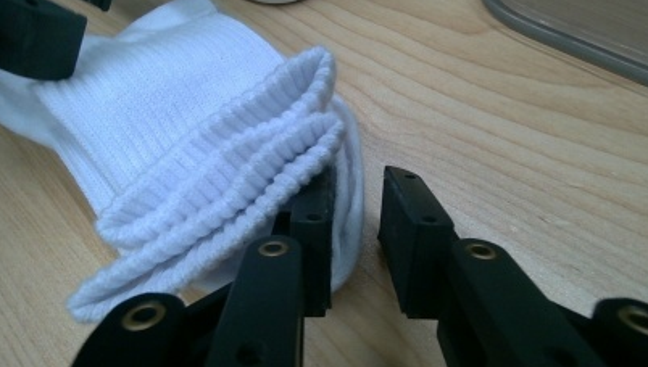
Guess how far the spot at pixel (257, 248) is from the lens. In centimetres, please.

6.6 centimetres

Estimate the distance from the camera to the spot at pixel (303, 58). In centimetres, please.

9.5 centimetres

Give me the range from the camera to the spot at pixel (8, 150). In centimetres, please.

14.8 centimetres

